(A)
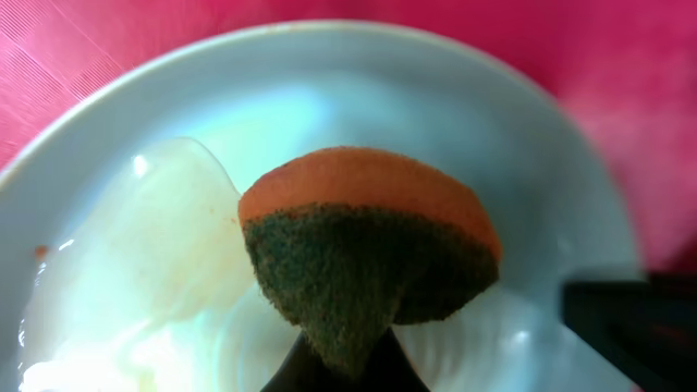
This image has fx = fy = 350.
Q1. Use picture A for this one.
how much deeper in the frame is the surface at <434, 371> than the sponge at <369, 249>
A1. 4.2 cm more distance.

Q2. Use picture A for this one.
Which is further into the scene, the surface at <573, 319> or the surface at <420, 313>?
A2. The surface at <573, 319> is more distant.

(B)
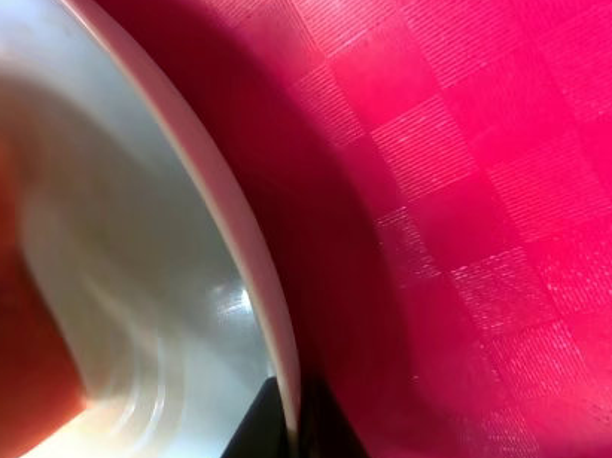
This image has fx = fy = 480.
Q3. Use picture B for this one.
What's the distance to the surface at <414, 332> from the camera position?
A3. Maybe 8.3 cm.

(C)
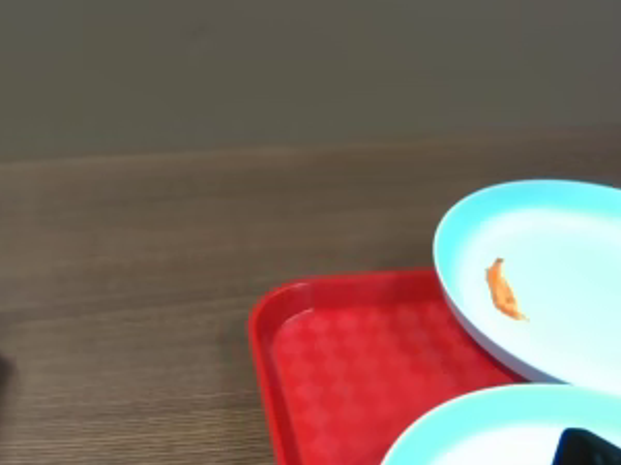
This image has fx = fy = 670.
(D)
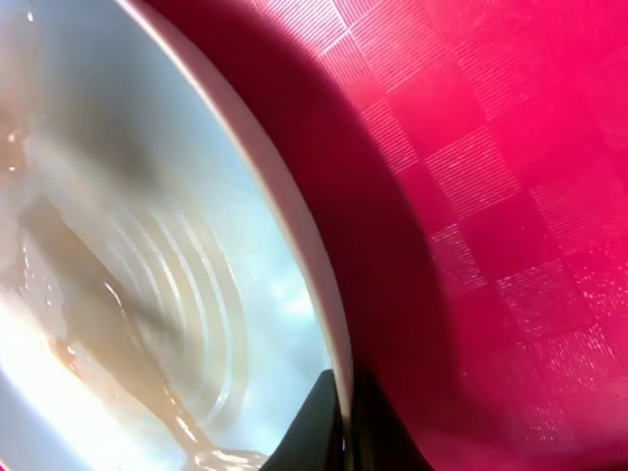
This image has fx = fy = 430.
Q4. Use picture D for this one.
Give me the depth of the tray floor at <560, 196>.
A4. Estimated at 6.3 cm.

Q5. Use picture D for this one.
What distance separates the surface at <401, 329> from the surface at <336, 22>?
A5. Best guess: 5.8 cm.

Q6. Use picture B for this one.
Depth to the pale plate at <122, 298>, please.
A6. About 10.2 cm from the camera.

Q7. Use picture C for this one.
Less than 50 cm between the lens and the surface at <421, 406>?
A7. Yes

